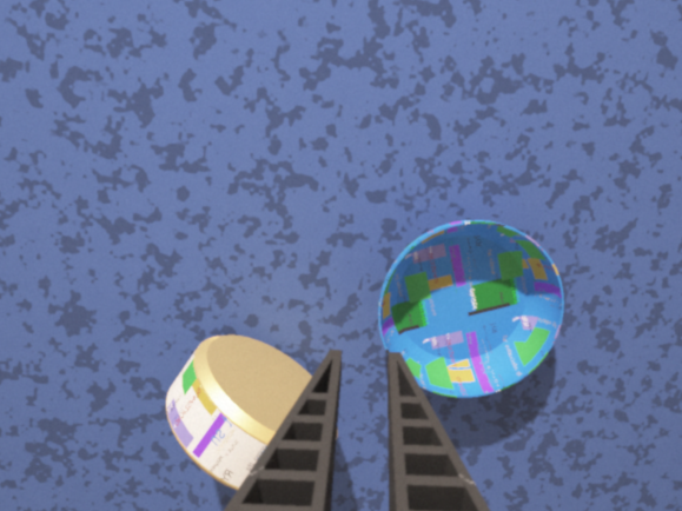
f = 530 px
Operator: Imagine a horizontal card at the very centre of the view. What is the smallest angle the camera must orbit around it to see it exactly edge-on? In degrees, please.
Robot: 75
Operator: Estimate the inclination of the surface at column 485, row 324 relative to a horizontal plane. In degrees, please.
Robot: 0
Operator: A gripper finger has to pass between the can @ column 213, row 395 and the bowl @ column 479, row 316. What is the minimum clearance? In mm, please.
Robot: 41
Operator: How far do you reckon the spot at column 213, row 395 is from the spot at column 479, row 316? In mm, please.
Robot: 155
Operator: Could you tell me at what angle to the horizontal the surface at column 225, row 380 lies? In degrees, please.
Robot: 90
